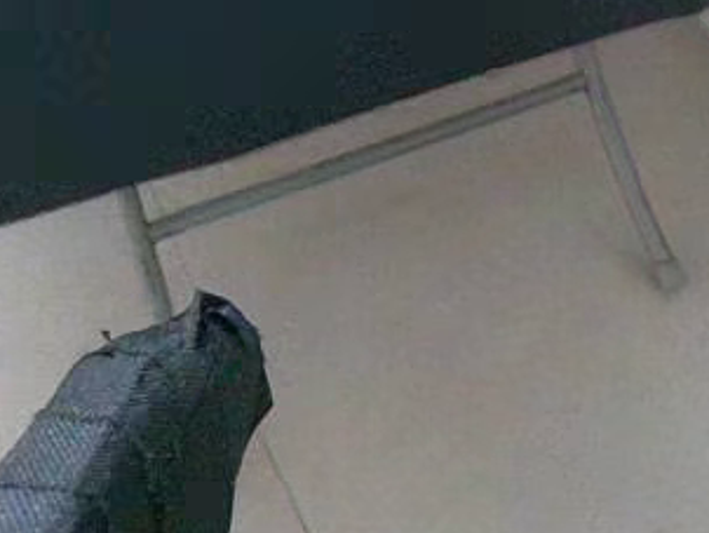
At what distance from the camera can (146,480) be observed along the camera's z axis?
0.078 m

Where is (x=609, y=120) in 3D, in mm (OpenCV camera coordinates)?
(241, -137, 874)

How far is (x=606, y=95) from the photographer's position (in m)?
0.877

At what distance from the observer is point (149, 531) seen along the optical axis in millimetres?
78

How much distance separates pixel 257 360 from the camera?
104 millimetres

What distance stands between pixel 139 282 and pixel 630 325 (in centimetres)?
44.1

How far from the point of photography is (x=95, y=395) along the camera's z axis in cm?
8.1

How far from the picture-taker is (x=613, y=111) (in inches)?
34.79

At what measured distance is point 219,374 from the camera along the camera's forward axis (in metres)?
0.092

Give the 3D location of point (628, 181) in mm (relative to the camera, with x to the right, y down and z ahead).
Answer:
(260, -80, 876)

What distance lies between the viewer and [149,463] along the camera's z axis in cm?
7.8

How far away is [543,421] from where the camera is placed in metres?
0.817

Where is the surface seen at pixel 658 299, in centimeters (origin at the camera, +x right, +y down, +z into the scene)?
(27.8, 3.1, 84.5)
